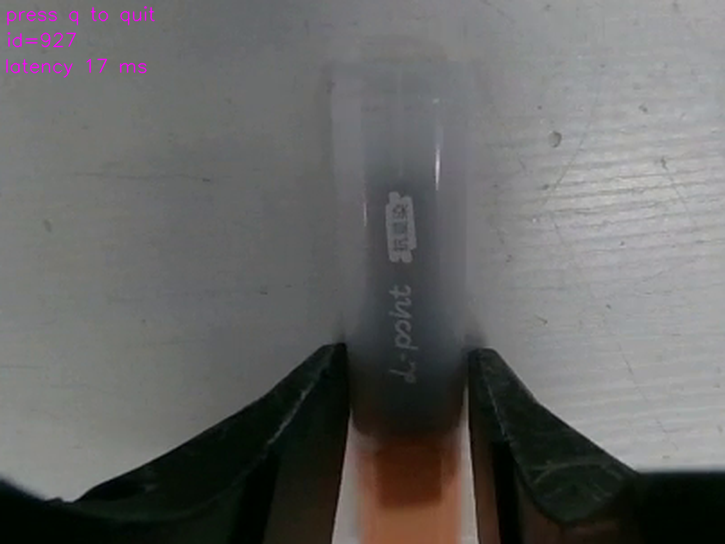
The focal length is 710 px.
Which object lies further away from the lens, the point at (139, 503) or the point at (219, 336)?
The point at (219, 336)
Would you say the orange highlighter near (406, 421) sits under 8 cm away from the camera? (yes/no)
No
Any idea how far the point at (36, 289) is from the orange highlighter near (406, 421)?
8.1 cm
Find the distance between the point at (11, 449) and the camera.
17.0 cm
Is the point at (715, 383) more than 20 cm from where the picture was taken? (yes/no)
No
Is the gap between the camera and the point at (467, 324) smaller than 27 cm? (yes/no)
Yes
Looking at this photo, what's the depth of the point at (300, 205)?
14.1 cm
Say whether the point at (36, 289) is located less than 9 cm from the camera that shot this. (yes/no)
No
